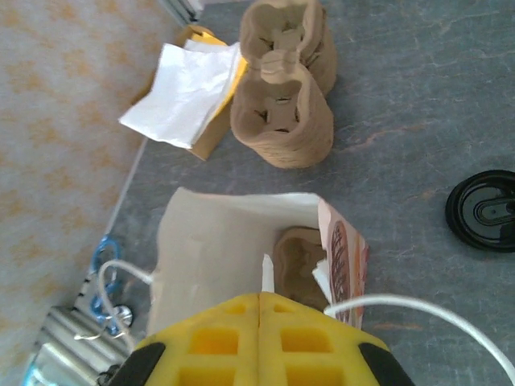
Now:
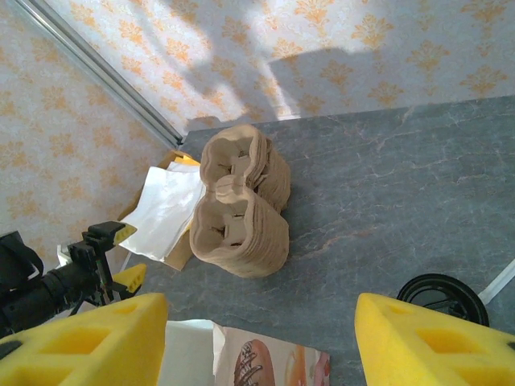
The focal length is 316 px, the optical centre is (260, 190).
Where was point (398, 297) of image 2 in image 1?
[453, 193]
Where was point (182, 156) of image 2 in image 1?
[201, 33]
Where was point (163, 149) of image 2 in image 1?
[174, 26]
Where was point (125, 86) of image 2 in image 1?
out of view
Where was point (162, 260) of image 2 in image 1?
[189, 147]
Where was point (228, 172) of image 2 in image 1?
[271, 49]
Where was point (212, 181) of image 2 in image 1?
[255, 57]
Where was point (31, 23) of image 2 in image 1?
out of view
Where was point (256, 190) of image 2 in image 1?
[308, 70]
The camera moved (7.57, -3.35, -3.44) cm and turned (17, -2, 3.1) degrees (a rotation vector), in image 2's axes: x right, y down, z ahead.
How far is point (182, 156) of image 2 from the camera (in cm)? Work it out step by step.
Match in image 1: (201, 33)
Lens distortion: small
Without the rotation = (201, 33) rotated by (-17, 2, -3.1) degrees = (212, 141)
Shift in x = 212 - 182 = 30 px
Pixels from centre = 212 - 260 = -48 px
Depth = (focal length * move right - pixels from centre * move ahead) / shift = (316 * 7.57 - (-48) * (-3.44)) / 30 = (2392.12 - 165.12) / 30 = 2227 / 30 = 74.2 cm
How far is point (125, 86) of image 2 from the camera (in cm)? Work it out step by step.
Match in image 1: out of view, so can't triangulate
Estimated depth: about 74.8 cm
